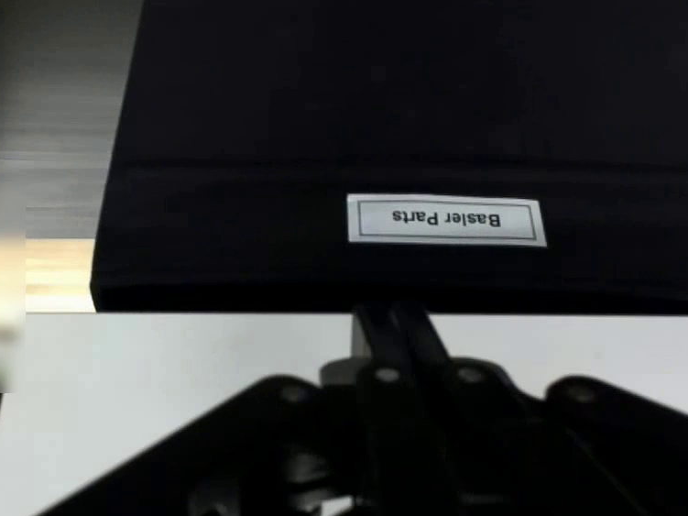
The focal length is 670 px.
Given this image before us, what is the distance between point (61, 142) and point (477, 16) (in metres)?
0.481

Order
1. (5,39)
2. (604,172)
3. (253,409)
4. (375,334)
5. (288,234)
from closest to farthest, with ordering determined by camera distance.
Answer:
(253,409), (375,334), (288,234), (604,172), (5,39)

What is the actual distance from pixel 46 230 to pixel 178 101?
0.574m

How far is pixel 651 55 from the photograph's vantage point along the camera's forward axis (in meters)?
0.387

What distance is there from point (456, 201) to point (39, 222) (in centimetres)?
66.1

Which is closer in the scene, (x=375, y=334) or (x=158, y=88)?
(x=375, y=334)

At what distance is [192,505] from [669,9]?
414 mm

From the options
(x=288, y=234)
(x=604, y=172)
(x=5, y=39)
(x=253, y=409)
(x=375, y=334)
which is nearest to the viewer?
(x=253, y=409)

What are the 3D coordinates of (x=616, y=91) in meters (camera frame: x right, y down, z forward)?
(0.140, -0.086, 0.370)

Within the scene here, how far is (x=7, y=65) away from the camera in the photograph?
599 millimetres

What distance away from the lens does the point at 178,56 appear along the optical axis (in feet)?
1.185

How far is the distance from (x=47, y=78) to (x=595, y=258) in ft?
1.710

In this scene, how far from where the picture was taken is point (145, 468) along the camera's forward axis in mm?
96

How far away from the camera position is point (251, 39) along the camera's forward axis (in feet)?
1.213

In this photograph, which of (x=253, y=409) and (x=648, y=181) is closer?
(x=253, y=409)

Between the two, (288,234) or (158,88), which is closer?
(288,234)

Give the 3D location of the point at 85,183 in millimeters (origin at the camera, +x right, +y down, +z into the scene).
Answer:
(-299, -86, 753)

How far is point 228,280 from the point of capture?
0.961ft

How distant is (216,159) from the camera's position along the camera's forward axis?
0.325m

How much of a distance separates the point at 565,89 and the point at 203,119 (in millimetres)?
188

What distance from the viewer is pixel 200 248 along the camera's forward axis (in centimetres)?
29.8

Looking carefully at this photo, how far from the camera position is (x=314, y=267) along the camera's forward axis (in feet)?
0.972

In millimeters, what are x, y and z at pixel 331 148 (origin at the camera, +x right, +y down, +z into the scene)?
(-7, -53, 332)
